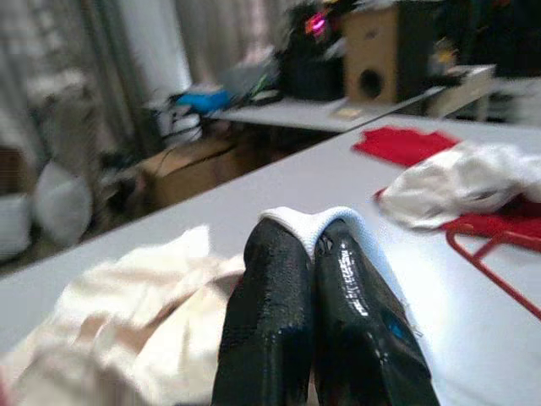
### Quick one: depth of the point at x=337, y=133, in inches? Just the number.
41.3

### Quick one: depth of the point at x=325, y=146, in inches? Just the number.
36.7

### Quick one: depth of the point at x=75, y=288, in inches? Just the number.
16.3

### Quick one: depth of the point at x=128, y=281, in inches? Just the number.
17.4

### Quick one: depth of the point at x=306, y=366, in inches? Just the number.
2.4

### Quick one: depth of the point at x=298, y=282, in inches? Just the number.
2.6

